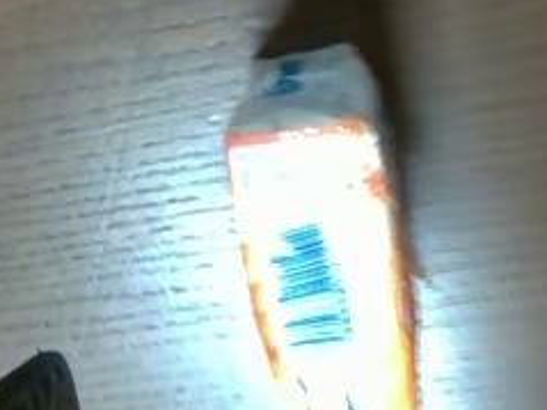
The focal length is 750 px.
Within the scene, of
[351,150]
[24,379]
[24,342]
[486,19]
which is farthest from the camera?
[24,342]

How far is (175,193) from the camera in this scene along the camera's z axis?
189mm

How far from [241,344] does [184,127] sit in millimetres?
63

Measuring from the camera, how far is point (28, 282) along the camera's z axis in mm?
204

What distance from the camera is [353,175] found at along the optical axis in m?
0.12

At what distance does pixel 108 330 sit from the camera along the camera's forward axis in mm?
208

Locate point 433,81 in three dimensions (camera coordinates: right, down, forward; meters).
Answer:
(0.038, -0.029, 0.170)

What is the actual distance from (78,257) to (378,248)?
0.325ft

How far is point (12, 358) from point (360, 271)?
0.410 ft

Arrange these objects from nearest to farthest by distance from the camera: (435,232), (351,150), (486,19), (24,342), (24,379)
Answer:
(24,379) → (351,150) → (486,19) → (435,232) → (24,342)

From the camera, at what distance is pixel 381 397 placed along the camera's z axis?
0.14 m

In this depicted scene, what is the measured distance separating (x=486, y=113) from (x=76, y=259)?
110 mm

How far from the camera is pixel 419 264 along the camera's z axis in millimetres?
191

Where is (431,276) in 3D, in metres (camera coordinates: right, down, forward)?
(0.041, 0.018, 0.192)

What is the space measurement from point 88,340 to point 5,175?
50 mm

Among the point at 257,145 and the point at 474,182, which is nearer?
the point at 257,145

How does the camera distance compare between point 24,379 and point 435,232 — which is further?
point 435,232

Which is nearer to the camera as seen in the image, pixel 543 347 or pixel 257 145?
pixel 257 145

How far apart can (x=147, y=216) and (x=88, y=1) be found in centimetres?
5.5

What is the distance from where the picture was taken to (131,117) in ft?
0.59

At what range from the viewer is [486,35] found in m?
0.16

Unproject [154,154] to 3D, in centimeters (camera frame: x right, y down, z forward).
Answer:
(-2.8, -1.3, 18.5)

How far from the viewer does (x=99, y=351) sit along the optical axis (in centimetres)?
21.1
